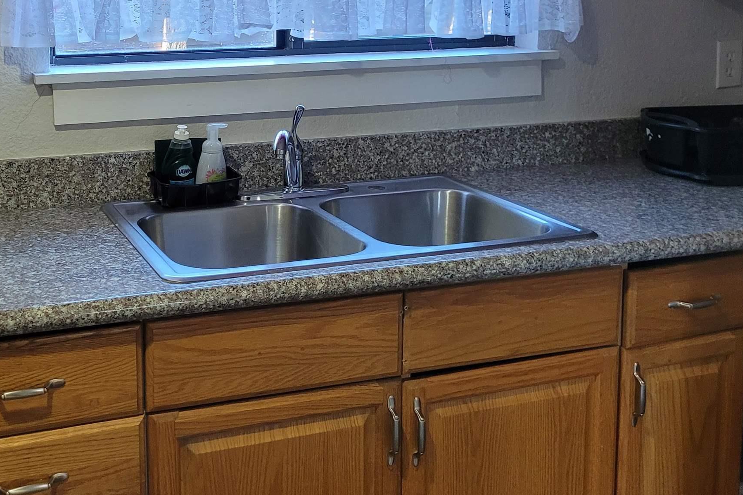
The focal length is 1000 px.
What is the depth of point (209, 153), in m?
2.12
